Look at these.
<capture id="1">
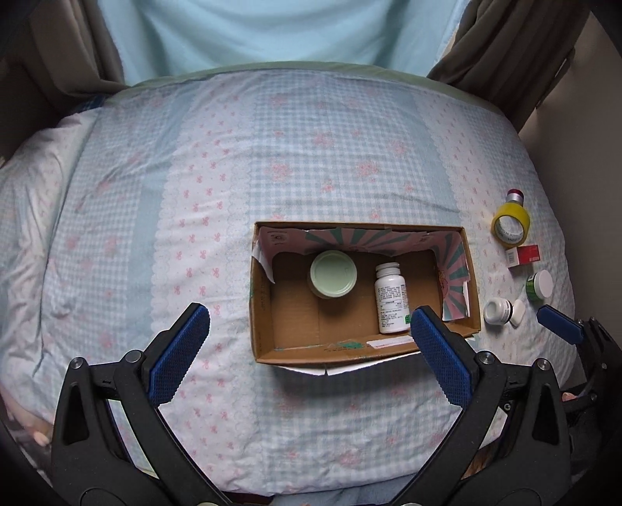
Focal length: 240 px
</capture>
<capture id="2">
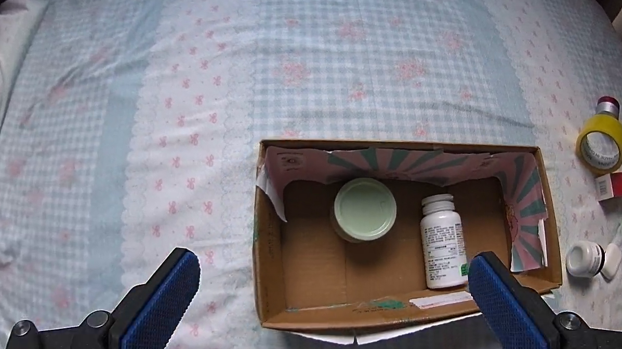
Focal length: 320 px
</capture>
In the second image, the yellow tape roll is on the right.
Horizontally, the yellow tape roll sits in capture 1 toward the right.
